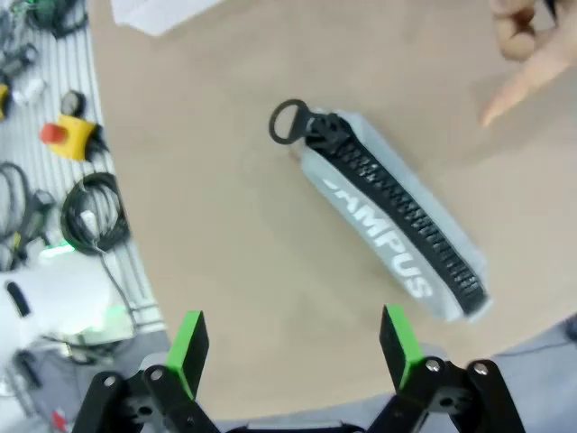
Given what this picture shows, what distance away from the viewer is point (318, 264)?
13.14 inches

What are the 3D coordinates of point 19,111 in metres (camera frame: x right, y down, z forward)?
(-0.640, -0.265, 0.554)

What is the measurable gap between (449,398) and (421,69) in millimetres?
314

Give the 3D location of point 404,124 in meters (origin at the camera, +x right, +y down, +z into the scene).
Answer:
(0.116, -0.098, 0.306)

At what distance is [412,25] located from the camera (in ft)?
0.957

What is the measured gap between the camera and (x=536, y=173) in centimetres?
28.3

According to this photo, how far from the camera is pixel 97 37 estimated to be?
35.9 cm

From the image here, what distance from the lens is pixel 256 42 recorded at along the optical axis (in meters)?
0.323

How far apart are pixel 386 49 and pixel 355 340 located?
313 millimetres

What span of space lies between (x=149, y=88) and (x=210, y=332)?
0.301m

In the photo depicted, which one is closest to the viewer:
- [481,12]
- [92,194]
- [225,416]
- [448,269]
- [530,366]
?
[448,269]

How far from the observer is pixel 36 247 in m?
0.543

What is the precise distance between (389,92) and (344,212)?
0.432 ft

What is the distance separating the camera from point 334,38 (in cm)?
30.8

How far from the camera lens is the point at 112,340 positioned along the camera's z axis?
529 millimetres

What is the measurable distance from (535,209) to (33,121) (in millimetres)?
902

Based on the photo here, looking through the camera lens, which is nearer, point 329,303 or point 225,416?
point 329,303

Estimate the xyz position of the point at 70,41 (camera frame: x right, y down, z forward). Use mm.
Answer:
(-475, -396, 520)

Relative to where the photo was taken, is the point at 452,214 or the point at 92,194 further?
the point at 92,194

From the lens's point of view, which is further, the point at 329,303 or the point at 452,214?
the point at 329,303

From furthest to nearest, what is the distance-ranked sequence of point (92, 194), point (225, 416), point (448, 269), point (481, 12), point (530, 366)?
point (530, 366) > point (92, 194) > point (225, 416) > point (481, 12) > point (448, 269)

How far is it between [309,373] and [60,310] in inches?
15.61

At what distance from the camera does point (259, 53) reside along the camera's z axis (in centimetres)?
32.4
